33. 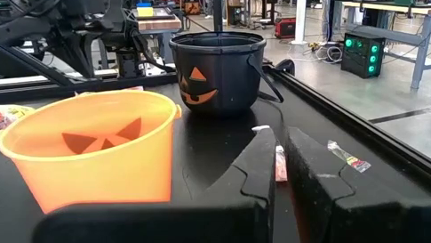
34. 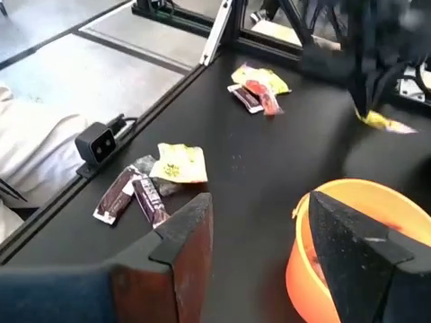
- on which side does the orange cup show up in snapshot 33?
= left
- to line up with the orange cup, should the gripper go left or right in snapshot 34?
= right
